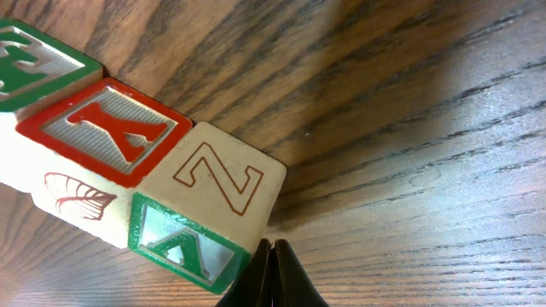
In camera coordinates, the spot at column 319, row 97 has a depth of 6.7 cm.
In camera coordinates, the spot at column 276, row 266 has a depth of 7.4 cm.
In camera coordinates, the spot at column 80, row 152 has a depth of 6.3 cm.
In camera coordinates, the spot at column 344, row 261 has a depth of 10.3 cm.
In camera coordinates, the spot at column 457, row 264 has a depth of 8.7 cm.
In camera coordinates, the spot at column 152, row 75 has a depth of 7.8 cm.
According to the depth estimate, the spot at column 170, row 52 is 7.1 cm from the camera.
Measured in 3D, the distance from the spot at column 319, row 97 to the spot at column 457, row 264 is 7.1 cm.
